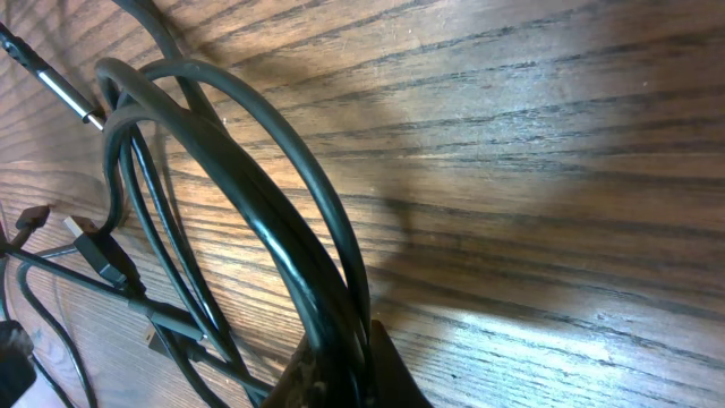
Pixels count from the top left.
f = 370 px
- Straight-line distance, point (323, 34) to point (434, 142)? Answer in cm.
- About 3.8 centimetres, straight-line.
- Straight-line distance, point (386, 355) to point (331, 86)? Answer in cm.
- About 6.4 centimetres, straight-line.
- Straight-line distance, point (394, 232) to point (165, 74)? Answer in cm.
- About 7.4 centimetres, straight-line.
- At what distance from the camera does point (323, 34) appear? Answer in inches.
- Roughly 3.5 inches.
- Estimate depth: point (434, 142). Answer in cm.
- Roughly 8.4 centimetres.
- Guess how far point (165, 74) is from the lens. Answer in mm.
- 97 millimetres from the camera.
